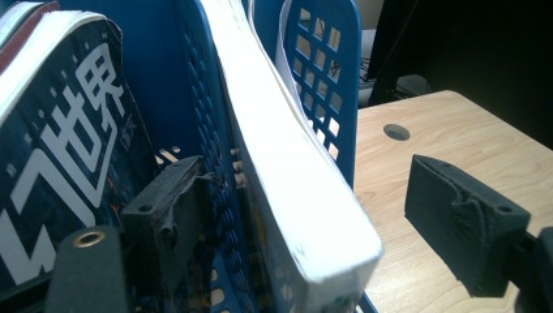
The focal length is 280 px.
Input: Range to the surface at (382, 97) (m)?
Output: 1.669 m
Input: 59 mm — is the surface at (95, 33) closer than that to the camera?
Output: no
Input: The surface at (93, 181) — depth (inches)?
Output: 4.6 in
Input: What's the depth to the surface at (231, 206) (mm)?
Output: 183 mm
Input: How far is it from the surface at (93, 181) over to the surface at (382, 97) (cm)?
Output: 174.0 cm
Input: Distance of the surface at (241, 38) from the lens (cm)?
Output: 13.4 cm
